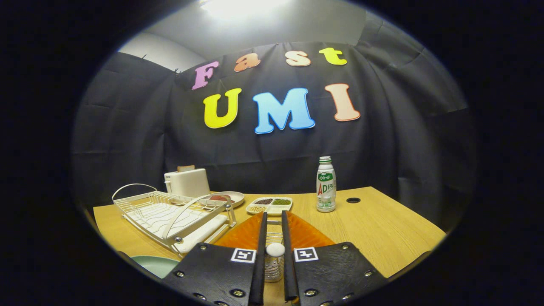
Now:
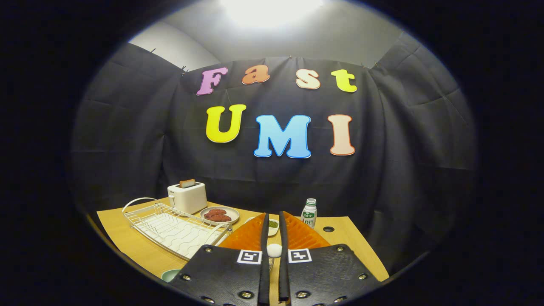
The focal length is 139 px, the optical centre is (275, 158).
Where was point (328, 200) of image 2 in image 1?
[345, 170]
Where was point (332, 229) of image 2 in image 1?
[358, 200]
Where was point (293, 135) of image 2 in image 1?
[293, 107]
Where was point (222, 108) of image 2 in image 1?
[218, 95]
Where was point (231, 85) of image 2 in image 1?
[224, 75]
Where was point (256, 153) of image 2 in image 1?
[257, 130]
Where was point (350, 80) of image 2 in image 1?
[338, 55]
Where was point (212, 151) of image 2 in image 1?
[212, 138]
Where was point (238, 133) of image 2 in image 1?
[236, 114]
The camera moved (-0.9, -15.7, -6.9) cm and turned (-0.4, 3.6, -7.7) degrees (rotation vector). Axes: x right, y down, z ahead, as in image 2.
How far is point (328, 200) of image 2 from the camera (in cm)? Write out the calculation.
In image 1: (345, 170)
Lens distortion: too large to triangulate
Depth by eye ~ 75.8 cm
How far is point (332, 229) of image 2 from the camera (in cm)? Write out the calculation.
In image 1: (358, 200)
Lens distortion: too large to triangulate
Depth by eye ~ 49.9 cm
